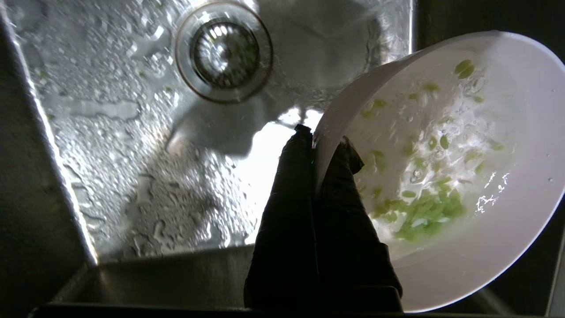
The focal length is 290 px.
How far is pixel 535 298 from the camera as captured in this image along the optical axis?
0.820ft

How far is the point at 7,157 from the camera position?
1.079 feet

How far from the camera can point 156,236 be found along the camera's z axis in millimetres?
437

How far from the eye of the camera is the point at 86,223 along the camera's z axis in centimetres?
41.8

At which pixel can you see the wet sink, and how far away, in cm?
[133,176], 40.0 cm

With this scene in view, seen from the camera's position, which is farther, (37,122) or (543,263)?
(37,122)

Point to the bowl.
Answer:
(441, 274)

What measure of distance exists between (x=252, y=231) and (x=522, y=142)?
0.36 metres

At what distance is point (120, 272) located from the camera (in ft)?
1.42

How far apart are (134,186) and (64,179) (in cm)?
9.1

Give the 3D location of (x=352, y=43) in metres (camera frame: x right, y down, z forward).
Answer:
(0.089, -0.152, 0.367)

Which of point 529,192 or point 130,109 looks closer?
point 529,192

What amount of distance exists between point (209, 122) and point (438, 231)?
302mm

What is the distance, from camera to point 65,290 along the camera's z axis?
1.291 feet

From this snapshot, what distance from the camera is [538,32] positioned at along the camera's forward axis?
210 mm

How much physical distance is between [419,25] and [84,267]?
56.8 cm

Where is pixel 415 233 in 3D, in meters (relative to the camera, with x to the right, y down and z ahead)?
(0.083, 0.045, 0.181)

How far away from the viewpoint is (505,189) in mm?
169

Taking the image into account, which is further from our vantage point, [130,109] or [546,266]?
[130,109]
